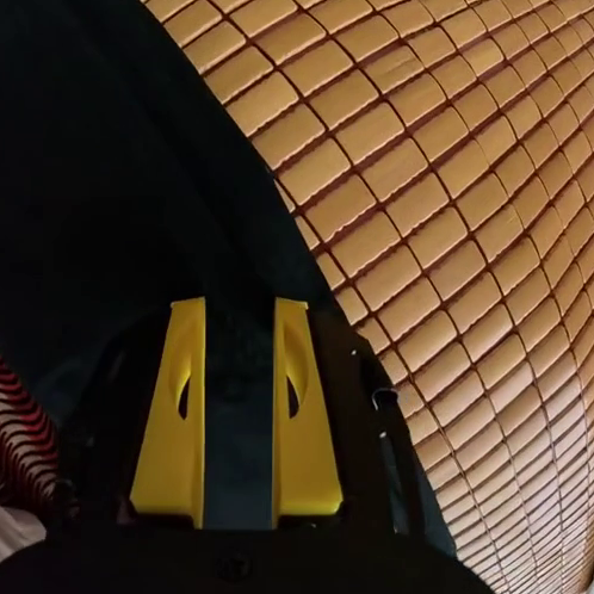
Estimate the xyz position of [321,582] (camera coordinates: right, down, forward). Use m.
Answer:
(0.006, 0.044, 0.042)

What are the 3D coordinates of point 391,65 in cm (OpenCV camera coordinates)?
(6.8, -15.1, 19.0)

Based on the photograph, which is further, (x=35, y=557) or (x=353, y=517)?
(x=353, y=517)

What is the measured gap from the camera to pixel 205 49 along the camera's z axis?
0.170 m

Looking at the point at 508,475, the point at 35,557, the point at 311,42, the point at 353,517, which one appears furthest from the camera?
the point at 508,475

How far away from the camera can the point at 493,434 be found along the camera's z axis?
0.776 feet

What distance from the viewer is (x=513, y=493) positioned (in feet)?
0.821

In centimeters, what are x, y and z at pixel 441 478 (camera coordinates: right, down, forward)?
(12.0, 14.1, 23.6)

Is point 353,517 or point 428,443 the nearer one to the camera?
point 353,517

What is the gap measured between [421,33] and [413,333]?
207mm

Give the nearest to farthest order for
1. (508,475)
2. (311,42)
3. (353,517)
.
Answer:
(353,517), (311,42), (508,475)

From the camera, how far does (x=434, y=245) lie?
0.211 meters

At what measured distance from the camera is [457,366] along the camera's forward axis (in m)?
0.224

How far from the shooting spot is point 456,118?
0.200m

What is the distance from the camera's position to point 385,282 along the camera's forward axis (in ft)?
0.693

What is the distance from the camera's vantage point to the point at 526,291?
0.222 m

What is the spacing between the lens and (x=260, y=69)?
0.584ft

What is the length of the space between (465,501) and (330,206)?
26.6 cm

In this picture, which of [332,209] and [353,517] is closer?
[353,517]

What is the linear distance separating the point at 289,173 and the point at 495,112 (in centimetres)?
15.9

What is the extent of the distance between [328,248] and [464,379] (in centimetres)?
13.6

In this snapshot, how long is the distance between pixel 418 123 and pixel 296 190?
93mm

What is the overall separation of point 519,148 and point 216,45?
218mm
